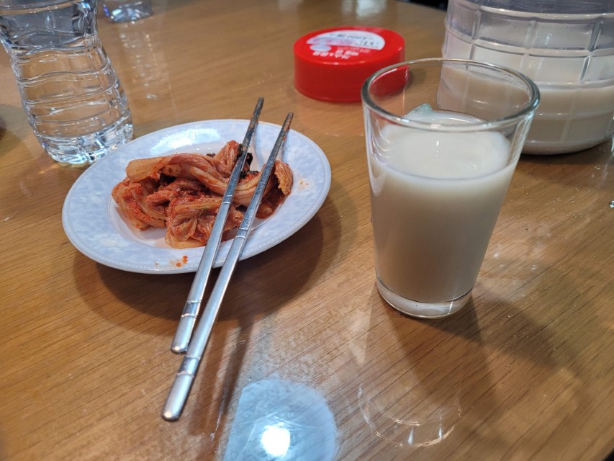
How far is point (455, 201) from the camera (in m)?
0.181
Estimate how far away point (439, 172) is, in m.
0.181
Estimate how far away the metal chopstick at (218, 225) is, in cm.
26.3
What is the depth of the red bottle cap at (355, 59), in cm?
44.2
